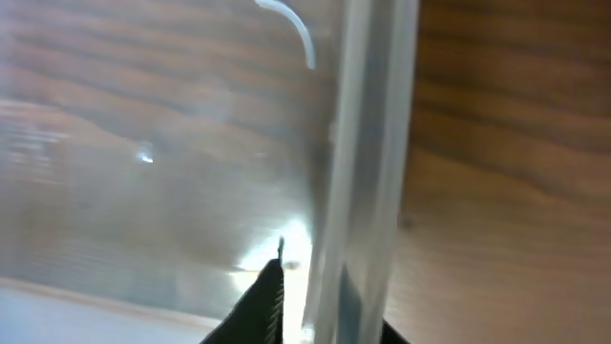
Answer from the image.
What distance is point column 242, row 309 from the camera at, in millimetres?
68 mm
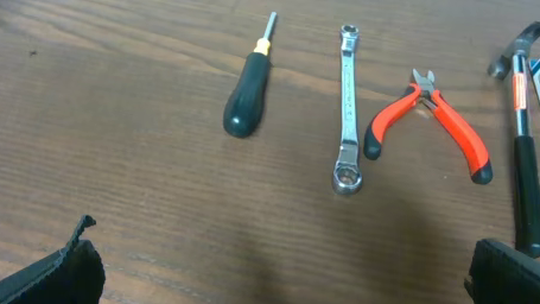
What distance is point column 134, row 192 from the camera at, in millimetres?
234 mm
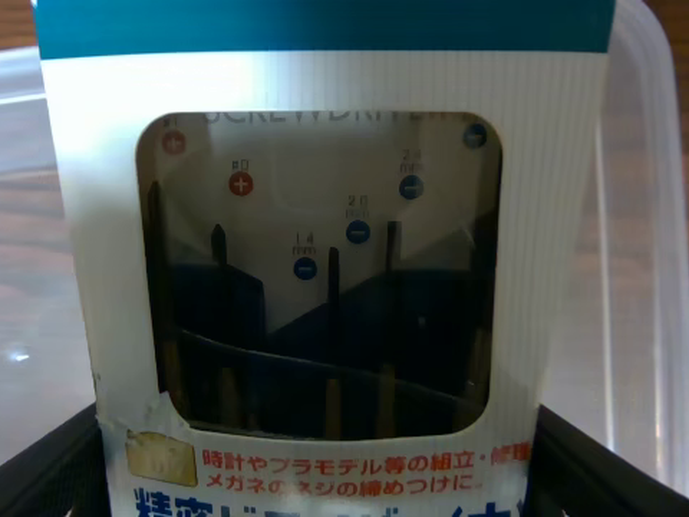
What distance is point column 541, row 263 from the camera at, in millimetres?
63 mm
